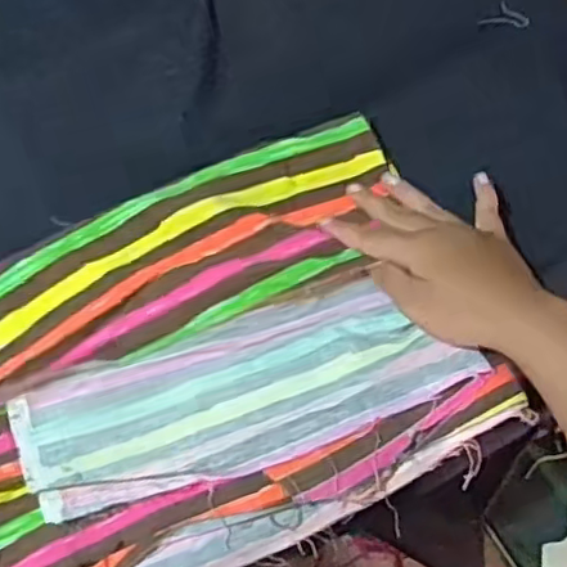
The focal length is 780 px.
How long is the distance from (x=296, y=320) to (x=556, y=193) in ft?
0.659

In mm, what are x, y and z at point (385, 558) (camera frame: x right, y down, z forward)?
(176, 476, 1280)

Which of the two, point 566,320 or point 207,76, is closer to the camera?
point 566,320

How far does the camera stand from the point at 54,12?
1.951 feet

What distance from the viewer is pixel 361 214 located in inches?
20.96

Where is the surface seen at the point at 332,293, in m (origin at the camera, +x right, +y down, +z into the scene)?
(0.032, 0.008, 0.508)

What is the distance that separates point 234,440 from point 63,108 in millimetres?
284

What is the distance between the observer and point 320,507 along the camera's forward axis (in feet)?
1.514

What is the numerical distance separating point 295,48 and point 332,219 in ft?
0.569

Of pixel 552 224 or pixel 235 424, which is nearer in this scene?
pixel 235 424

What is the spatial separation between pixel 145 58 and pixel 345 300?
9.58 inches

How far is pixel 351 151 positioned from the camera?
55.3cm

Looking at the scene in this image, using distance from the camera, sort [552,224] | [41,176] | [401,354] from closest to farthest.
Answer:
[401,354], [552,224], [41,176]

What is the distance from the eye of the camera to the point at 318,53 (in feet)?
2.101

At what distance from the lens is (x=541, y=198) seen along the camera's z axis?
545 millimetres

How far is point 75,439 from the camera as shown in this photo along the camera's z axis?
0.473 metres

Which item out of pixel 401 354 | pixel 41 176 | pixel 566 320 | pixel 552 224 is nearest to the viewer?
pixel 566 320

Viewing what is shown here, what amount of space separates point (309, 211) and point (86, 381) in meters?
0.183

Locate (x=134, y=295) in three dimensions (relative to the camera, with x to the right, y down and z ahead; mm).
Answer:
(-94, 10, 506)

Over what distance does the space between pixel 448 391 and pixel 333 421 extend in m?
0.074

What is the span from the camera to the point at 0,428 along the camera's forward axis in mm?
474

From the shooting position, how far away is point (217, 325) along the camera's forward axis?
0.504 m

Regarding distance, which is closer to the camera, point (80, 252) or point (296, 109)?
point (80, 252)
